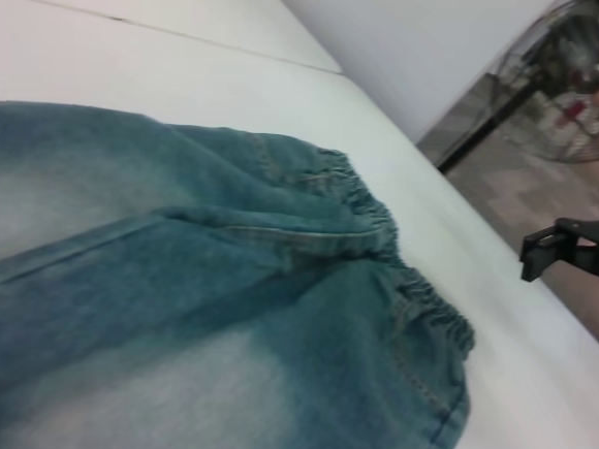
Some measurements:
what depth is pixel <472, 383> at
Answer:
0.519m
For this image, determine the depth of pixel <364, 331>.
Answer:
0.445m
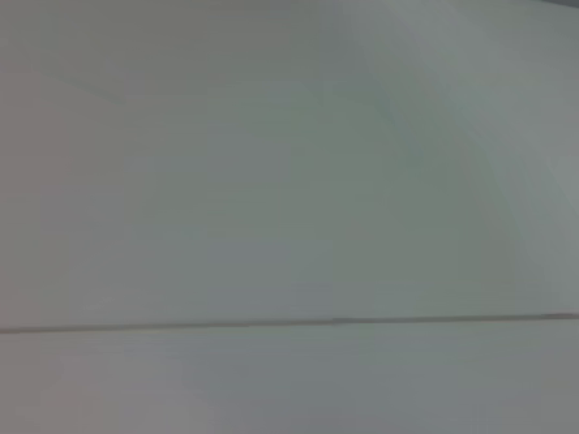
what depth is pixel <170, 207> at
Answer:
0.456m
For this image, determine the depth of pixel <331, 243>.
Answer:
0.473m
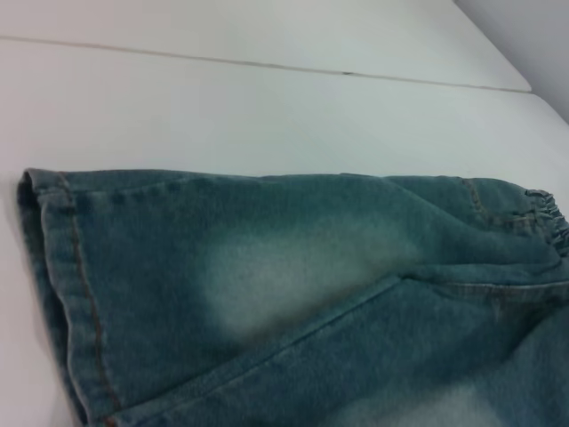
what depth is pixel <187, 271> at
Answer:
0.313m
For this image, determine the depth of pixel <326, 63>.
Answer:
0.580m
